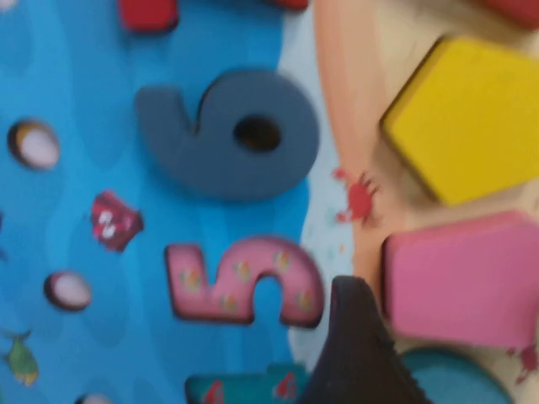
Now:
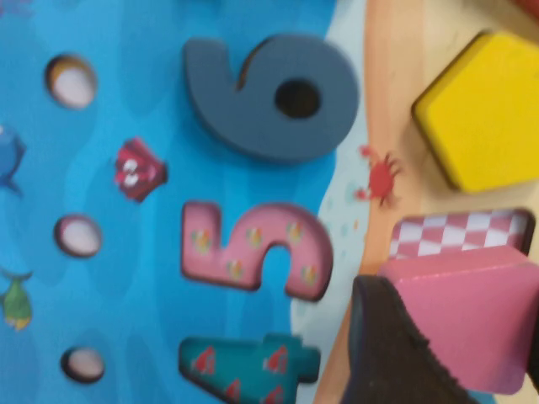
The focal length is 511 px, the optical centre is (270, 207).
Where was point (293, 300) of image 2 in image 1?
[290, 329]
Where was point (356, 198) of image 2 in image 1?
[337, 221]
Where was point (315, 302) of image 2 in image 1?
[313, 328]
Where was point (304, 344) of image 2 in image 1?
[308, 370]
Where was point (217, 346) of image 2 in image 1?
[222, 380]
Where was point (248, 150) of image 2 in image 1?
[216, 192]
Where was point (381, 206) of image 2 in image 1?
[365, 226]
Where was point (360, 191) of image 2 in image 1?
[340, 214]
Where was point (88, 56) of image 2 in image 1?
[45, 118]
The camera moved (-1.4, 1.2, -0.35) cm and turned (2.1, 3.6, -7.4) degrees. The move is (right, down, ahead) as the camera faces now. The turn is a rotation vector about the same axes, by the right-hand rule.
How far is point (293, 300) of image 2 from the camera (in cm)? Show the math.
Same point in image 1: (290, 329)
Lens distortion: small
With the camera's turn undone = (290, 329) rotated by (-2.1, -3.6, 7.4) degrees = (241, 349)
Parallax in x = 241 - 293 = -52 px
Pixels from centre = 241 - 270 = -29 px
Depth = (focal length * move right - pixels from centre * move ahead) / parallax = (511 * (-1.4) - (-29) * (-0.35)) / (-52) = (-715.4 - 10.15) / (-52) = -725.55 / (-52) = 14.0 cm
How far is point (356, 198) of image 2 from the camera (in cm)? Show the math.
Same point in image 1: (337, 221)
Lens distortion: small
With the camera's turn undone = (337, 221) rotated by (-2.1, -3.6, 7.4) degrees = (301, 246)
Parallax in x = 301 - 356 = -55 px
Pixels from centre = 301 - 270 = 31 px
Depth = (focal length * move right - pixels from centre * move ahead) / parallax = (511 * (-1.4) - 31 * (-0.35)) / (-55) = (-715.4 - (-10.85)) / (-55) = -704.55 / (-55) = 12.8 cm
